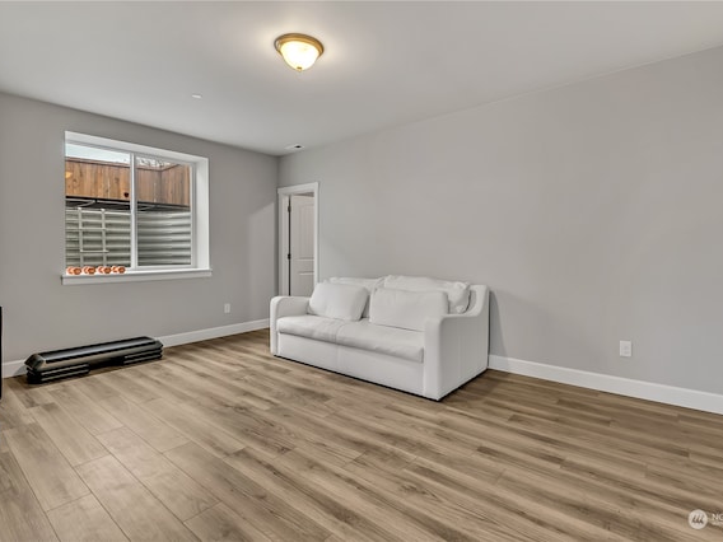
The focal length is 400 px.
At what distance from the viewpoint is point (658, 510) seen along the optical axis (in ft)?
5.47

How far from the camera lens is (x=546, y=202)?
3371mm

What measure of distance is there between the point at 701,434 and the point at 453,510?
1.80 meters

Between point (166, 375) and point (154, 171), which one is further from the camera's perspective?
point (154, 171)

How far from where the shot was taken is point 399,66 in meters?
2.94

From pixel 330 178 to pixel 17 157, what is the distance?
3.06m

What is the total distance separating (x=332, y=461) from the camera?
2.14 meters

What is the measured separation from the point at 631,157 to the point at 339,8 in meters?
2.37

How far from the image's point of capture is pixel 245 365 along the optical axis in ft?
12.9

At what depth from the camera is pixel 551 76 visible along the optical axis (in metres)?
3.09

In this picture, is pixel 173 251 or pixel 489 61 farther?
pixel 173 251

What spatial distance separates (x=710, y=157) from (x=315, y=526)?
131 inches

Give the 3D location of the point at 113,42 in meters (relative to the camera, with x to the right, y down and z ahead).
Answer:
(-1.63, -1.50, 2.67)

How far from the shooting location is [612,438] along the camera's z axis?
7.62 ft

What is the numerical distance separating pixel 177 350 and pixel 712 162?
516 centimetres

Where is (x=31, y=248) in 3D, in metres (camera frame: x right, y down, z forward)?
(-3.03, -0.21, 3.76)

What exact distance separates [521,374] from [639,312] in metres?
1.09

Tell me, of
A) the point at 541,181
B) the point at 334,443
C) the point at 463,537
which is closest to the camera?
the point at 463,537

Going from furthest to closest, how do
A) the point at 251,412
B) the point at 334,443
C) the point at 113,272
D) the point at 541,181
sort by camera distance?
the point at 113,272
the point at 541,181
the point at 251,412
the point at 334,443

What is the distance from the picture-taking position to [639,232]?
2.92 meters

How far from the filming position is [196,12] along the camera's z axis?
232 centimetres

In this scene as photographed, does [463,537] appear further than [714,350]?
No

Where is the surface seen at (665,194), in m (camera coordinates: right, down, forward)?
(2.22, -0.56, 2.81)
